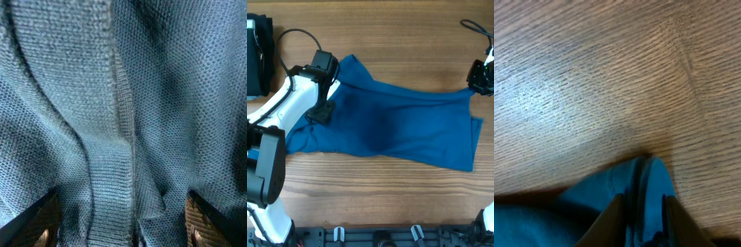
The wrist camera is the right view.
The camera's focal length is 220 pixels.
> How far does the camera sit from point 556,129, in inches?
around 6.1 in
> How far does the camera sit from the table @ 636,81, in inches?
around 5.1 in
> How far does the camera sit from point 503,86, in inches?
around 6.1 in
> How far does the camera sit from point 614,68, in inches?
around 5.1 in
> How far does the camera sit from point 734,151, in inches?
around 5.0 in
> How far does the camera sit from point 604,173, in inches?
around 6.1 in
